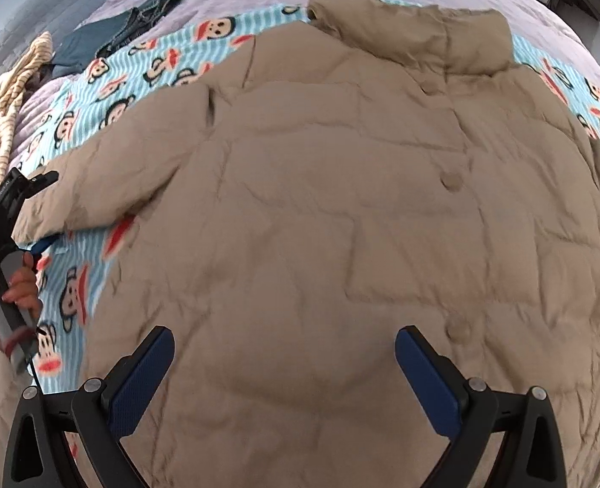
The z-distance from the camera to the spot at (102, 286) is 21.2 centimeters.
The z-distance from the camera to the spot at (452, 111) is 18.3 centimeters.
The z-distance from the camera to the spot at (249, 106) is 20.9 centimeters.
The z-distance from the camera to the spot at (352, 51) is 20.1 centimeters.
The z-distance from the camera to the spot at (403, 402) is 11.4 centimeters.
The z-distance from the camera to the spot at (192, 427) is 12.9 centimeters.
